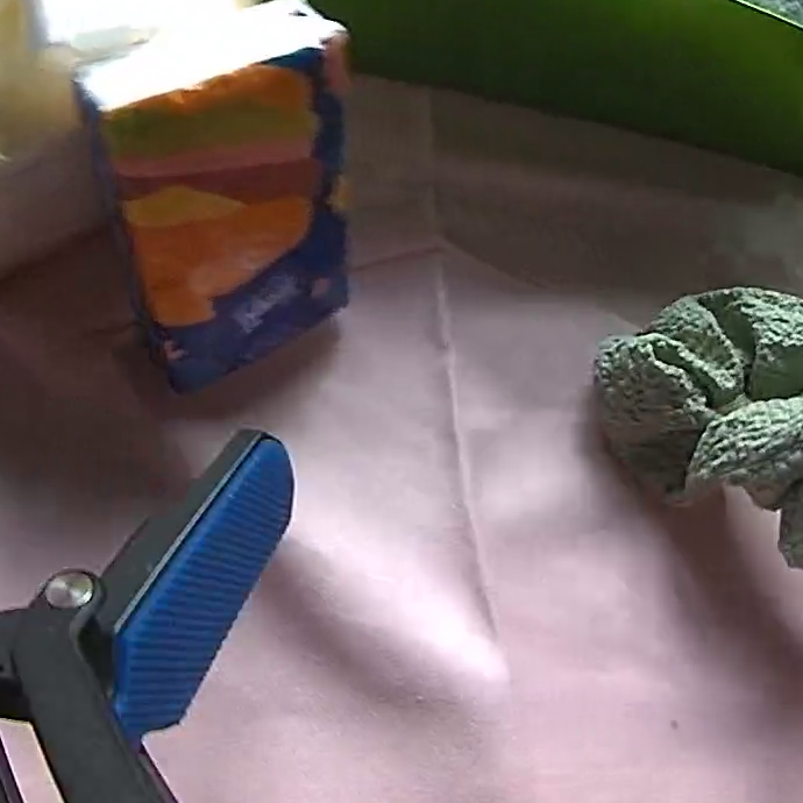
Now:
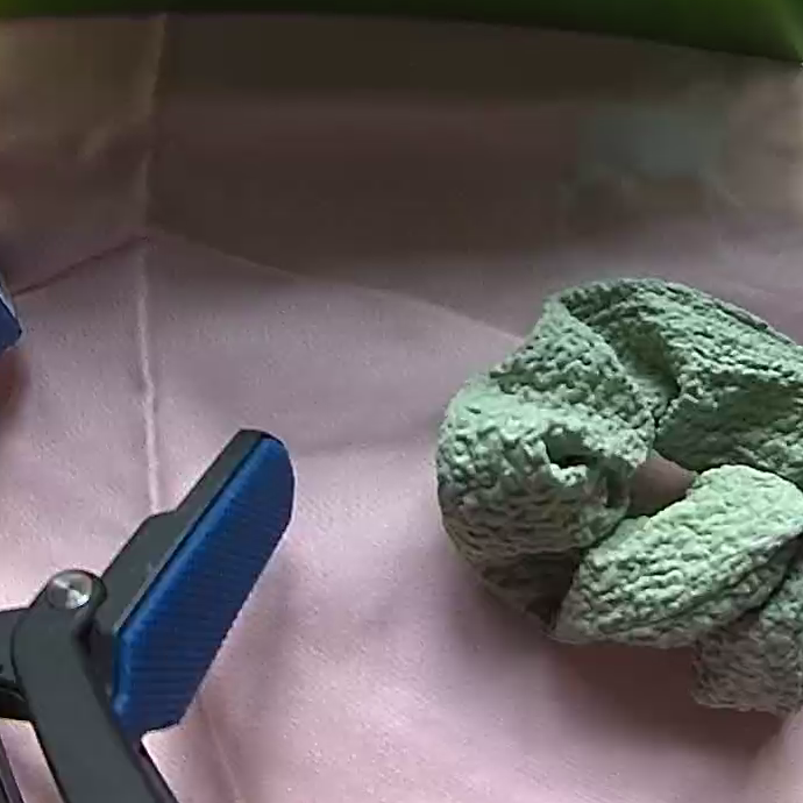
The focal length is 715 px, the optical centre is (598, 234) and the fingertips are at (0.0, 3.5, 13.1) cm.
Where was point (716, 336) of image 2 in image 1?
[791, 321]
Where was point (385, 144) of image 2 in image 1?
[589, 210]
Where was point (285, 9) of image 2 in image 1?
[514, 101]
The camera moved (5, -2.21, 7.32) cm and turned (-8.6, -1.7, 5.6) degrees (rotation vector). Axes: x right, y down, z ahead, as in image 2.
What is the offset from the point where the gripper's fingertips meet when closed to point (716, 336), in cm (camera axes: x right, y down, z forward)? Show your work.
In image 1: (791, 321)
Lens distortion: too large to triangulate
Estimated depth: about 14.2 cm
Right of the camera = (x - centre x) * depth / focal length = (716 - 598) * 14.2 / 715 = 2.3 cm
Down from the camera = (y - centre y) * depth / focal length = (336 - 234) * 14.2 / 715 = 2.0 cm
Offset = (right, down, depth) - fingertips = (2.3, 2.0, 14.2) - (0.0, 3.5, 13.1) = (2.3, -1.5, 1.1) cm
Is that point where the fingertips would close? maybe
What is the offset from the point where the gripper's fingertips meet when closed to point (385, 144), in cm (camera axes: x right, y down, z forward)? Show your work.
In image 1: (589, 210)
Lens distortion: small
Without the rotation = (589, 210) rotated by (8.6, 1.7, -5.6) degrees = (603, 101)
Shift in x = 603 - 385 = 218 px
Pixels from centre = 603 - 598 = 5 px
Depth = (focal length * move right - pixels from centre * move ahead) / shift = (715 * 5 - 5 * 7.32) / 218 = (3575 - 36.6) / 218 = 3538.4 / 218 = 16.2 cm
Right of the camera: about -5.0 cm
Down from the camera: about -2.1 cm
Offset = (right, down, depth) - fingertips = (-5.0, -2.1, 16.2) - (0.0, 3.5, 13.1) = (-5.0, -5.6, 3.1) cm
Is that point where the fingertips would close? no
